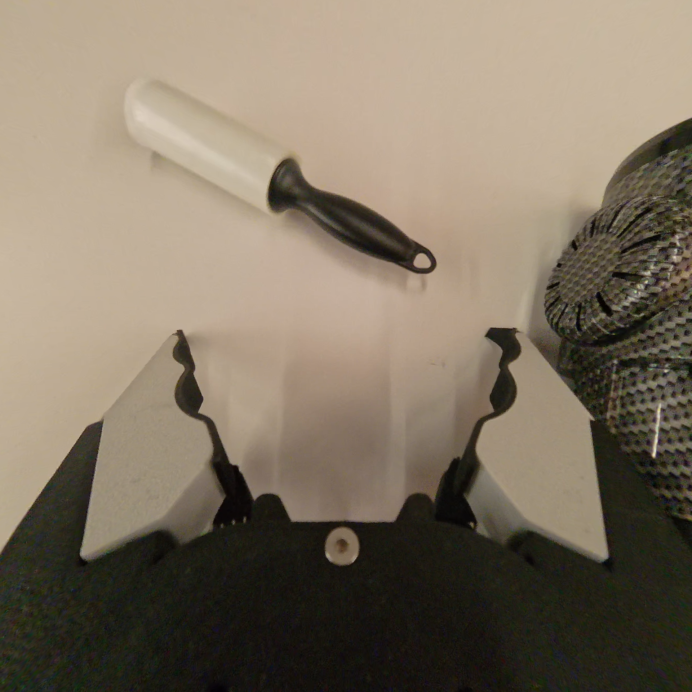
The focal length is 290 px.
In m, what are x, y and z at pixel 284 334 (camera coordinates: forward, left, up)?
(0.143, 0.031, 0.006)

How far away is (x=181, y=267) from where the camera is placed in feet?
0.488

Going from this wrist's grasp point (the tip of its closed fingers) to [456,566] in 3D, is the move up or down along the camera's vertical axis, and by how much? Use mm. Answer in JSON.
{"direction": "down", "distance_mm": 51}

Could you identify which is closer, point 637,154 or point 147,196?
point 637,154

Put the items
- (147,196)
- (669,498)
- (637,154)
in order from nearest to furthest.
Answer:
(669,498)
(637,154)
(147,196)

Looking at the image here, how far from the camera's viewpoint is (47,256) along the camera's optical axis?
150 millimetres

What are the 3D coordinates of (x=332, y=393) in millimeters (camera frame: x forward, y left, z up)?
(139, 7, -23)

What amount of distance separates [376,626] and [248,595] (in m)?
0.019

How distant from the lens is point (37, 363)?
141 mm

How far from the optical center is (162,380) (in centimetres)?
9.1

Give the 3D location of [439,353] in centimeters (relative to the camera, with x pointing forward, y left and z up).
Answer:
(14.1, -4.5, -0.4)

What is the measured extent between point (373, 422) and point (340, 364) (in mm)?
32

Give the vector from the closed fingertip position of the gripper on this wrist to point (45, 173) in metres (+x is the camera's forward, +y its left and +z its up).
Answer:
(0.004, 0.162, 0.078)

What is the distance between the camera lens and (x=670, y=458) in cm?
8.0

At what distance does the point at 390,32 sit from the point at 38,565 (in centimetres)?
26.2

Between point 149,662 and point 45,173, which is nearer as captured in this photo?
point 149,662

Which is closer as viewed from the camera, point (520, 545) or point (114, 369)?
point (520, 545)

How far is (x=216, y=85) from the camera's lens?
6.48 inches

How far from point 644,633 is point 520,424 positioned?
0.040 metres

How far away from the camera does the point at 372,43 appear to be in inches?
6.61

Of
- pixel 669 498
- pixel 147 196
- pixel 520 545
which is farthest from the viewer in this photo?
pixel 147 196

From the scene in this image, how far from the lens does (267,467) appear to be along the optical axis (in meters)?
0.134

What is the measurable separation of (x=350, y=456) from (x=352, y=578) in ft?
0.294

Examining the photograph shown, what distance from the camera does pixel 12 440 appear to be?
0.445 ft

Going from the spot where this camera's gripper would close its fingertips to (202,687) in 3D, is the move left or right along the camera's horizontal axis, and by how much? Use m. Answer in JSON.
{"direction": "left", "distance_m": 0.018}

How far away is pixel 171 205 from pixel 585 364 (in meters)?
0.203

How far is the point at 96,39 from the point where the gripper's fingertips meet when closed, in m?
0.221
